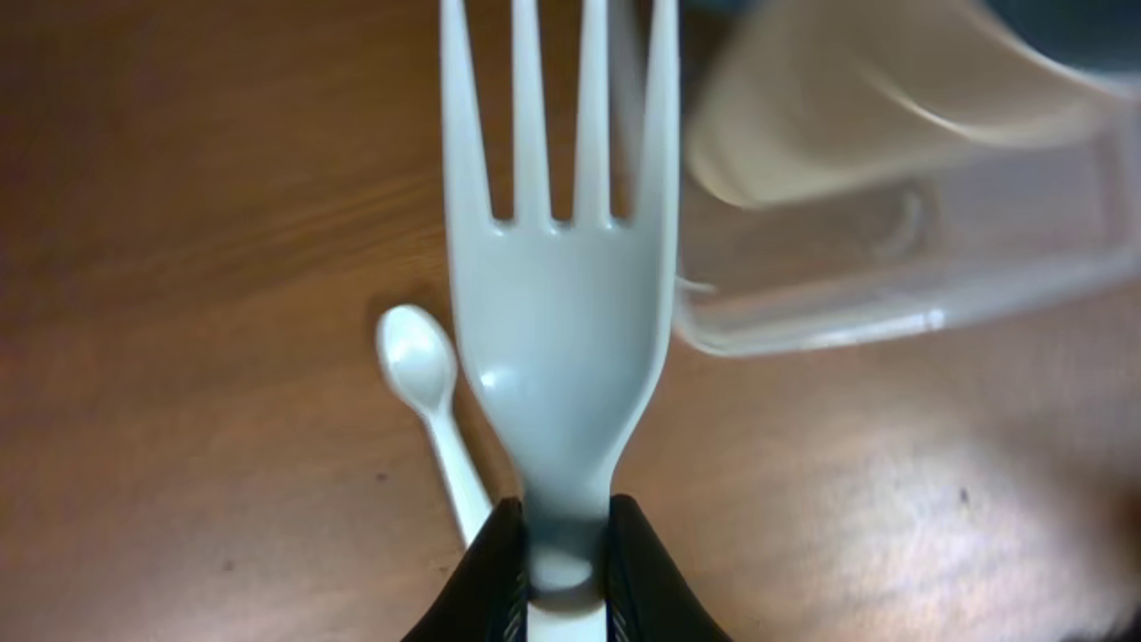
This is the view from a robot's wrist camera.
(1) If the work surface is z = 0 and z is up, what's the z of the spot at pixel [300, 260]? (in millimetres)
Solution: Approximately 0 mm
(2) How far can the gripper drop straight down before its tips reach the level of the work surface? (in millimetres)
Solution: Approximately 208 mm
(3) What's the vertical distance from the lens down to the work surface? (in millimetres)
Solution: Approximately 303 mm
